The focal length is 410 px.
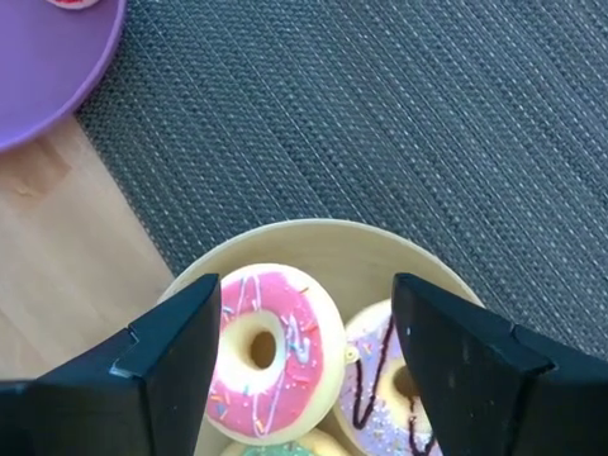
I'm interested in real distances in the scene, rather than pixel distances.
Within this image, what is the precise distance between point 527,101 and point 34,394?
0.27 metres

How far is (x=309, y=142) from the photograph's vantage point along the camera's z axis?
0.24 meters

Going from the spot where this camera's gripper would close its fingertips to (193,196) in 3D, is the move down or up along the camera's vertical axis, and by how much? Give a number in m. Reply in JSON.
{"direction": "up", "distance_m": 0.037}

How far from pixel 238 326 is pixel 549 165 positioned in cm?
19.3

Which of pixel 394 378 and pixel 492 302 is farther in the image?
pixel 492 302

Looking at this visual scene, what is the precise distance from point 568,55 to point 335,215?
0.17m

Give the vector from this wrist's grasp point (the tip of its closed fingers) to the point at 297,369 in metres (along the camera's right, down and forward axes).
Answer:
(-0.006, 0.043, 0.069)

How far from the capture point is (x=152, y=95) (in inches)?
9.65

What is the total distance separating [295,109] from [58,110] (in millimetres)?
132

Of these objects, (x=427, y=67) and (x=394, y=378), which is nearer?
(x=394, y=378)

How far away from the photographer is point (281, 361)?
0.18 metres

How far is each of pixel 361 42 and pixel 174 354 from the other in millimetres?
232

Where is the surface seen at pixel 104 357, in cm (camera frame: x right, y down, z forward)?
(-3.1, 2.0, 6.1)

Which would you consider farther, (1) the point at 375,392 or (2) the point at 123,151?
(2) the point at 123,151

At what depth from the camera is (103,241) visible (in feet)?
0.77

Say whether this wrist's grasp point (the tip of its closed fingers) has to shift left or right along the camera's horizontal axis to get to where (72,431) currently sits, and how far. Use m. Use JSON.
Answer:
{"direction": "left", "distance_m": 0.026}

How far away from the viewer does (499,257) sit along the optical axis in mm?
234

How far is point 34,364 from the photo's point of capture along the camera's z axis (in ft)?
0.74

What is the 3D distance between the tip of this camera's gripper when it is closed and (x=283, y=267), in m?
0.09

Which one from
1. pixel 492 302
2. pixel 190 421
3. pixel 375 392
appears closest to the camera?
pixel 190 421

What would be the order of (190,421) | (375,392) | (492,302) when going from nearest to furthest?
(190,421), (375,392), (492,302)

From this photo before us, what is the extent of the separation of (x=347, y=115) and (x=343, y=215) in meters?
0.06

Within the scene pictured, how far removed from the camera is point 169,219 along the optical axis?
23.5 cm

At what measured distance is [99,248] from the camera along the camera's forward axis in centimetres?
23.5

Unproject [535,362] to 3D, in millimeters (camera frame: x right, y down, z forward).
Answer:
(35, 20, 64)

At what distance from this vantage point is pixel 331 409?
20.1cm

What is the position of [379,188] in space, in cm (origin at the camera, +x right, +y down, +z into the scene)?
(4.2, -2.3, 23.8)
